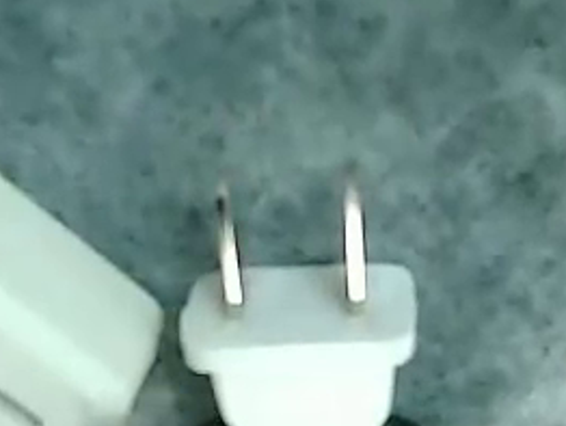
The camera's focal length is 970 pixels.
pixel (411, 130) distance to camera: 9.7 centimetres
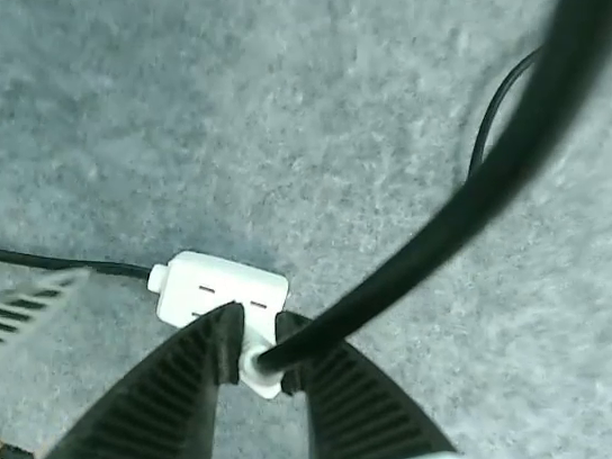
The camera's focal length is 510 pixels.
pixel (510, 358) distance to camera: 22.2 centimetres
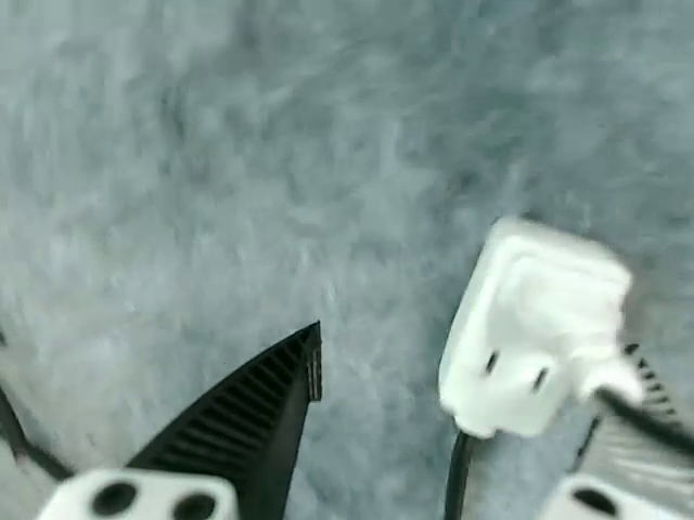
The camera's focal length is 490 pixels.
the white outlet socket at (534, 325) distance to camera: 11.4 centimetres
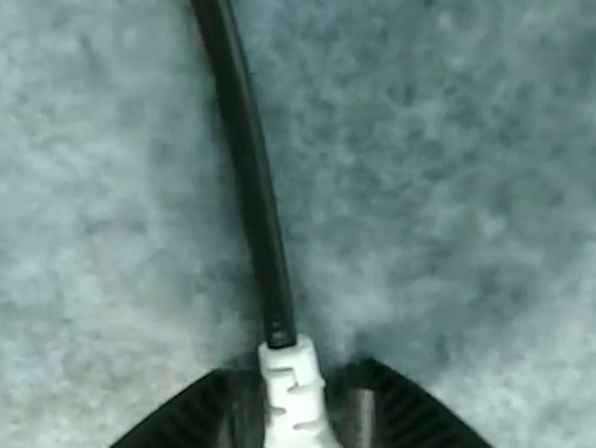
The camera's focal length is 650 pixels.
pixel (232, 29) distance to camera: 8.5 centimetres
